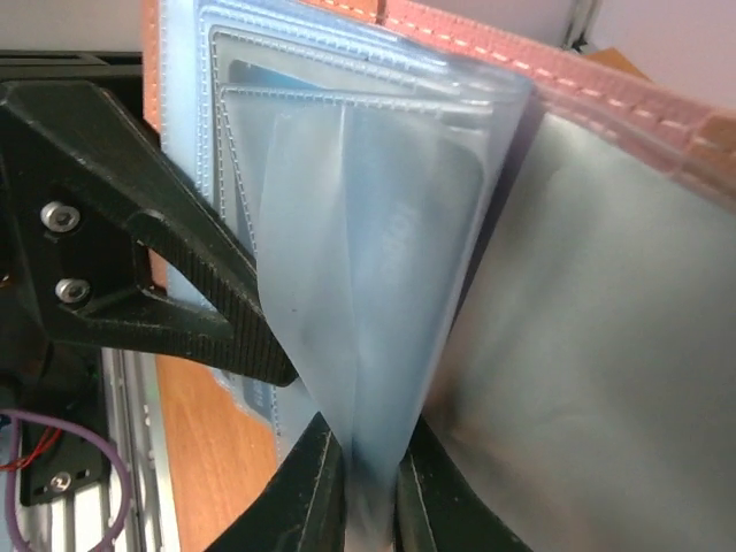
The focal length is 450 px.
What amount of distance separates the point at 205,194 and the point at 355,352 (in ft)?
0.15

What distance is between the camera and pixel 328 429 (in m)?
0.08

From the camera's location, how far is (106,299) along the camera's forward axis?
0.11 meters

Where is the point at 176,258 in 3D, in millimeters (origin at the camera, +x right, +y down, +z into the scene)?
(-37, -3, 88)

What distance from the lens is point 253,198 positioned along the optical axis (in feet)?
0.27

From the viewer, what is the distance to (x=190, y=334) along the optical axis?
98mm

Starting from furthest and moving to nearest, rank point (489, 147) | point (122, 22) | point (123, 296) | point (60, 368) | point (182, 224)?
point (122, 22) → point (60, 368) → point (123, 296) → point (182, 224) → point (489, 147)

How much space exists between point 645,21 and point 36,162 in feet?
2.44

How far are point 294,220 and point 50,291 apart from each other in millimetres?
71

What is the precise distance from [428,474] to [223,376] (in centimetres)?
6.6

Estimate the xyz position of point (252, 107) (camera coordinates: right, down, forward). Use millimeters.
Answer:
(-19, -28, 77)

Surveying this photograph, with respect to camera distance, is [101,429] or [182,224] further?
[101,429]

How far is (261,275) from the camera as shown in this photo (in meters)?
0.08

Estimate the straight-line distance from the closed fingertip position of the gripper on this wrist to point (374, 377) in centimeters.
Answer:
2.5

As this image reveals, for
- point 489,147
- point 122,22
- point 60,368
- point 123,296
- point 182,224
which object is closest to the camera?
point 489,147

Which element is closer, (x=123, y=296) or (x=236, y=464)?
(x=123, y=296)

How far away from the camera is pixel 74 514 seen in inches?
14.74

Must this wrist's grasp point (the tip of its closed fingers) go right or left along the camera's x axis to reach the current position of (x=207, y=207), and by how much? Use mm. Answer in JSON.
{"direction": "left", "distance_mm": 33}

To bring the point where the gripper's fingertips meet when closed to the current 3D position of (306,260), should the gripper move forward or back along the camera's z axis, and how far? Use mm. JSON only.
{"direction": "back", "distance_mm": 18}

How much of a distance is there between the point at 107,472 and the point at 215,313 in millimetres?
378

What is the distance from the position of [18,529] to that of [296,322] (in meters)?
0.44

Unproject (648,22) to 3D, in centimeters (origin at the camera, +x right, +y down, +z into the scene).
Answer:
(37.7, -33.3, 59.5)

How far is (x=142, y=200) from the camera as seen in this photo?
86 mm

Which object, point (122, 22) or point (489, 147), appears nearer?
point (489, 147)

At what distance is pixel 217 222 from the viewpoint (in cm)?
9.2

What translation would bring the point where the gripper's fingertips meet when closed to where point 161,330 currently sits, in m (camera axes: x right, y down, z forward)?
(-0.046, -0.021, 0.006)

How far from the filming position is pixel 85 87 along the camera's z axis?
0.315ft
